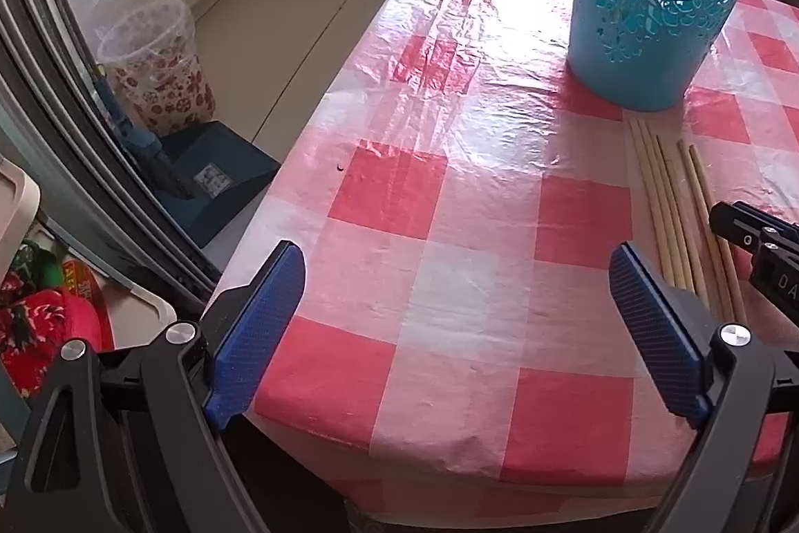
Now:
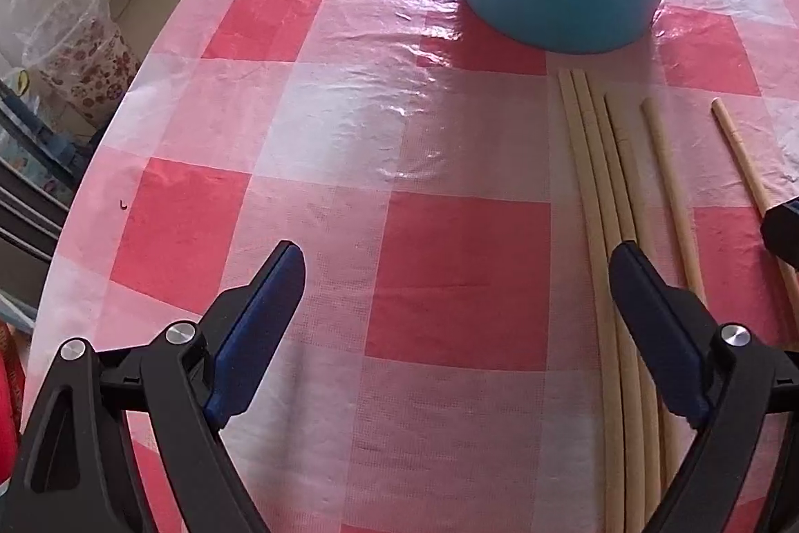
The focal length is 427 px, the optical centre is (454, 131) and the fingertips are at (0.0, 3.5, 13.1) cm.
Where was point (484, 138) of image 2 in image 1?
[592, 151]
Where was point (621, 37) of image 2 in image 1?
[665, 103]
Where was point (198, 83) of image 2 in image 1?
[392, 96]
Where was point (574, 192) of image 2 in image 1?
[642, 186]
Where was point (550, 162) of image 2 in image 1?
[628, 169]
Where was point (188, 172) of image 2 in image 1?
[397, 151]
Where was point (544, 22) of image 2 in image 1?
[625, 90]
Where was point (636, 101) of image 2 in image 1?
[674, 141]
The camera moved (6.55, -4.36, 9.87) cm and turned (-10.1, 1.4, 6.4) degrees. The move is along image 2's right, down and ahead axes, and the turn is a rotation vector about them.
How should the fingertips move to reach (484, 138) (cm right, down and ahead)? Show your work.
Match in image 1: (592, 151)
Lens distortion: too large to triangulate
Depth by eye ≈ 15.3 cm
Right of the camera = (x - centre x) * depth / focal length = (484 - 454) * 15.3 / 427 = 1.1 cm
Down from the camera = (y - centre y) * depth / focal length = (138 - 131) * 15.3 / 427 = 0.3 cm
From the fingertips = (right, down, depth) - fingertips = (1.1, 0.3, 15.3) - (0.0, 3.5, 13.1) = (1.1, -3.2, 2.2) cm
Would the fingertips close on that exact spot? no
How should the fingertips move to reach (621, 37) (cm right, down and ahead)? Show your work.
Match in image 1: (665, 103)
Lens distortion: significant, but it mostly cancels in the depth
With the camera's turn undone = (665, 103) rotated by (10.1, -1.4, -6.4) degrees = (650, 3)
Disparity in y = 3 - 37 = -34 px
Pixels from centre = 3 - 131 = -128 px
Depth = (focal length * move down - pixels from centre * move ahead) / disparity = (427 * (-4.36) - (-128) * 9.87) / (-34) = (-1861.72 - (-1263.36)) / (-34) = -598.36 / (-34) = 17.6 cm
Right of the camera ≈ 7.4 cm
Down from the camera ≈ -4.1 cm
From the fingertips = (right, down, depth) - fingertips = (7.4, -4.1, 17.6) - (0.0, 3.5, 13.1) = (7.4, -7.6, 4.5) cm
Would the fingertips close on that exact spot? no
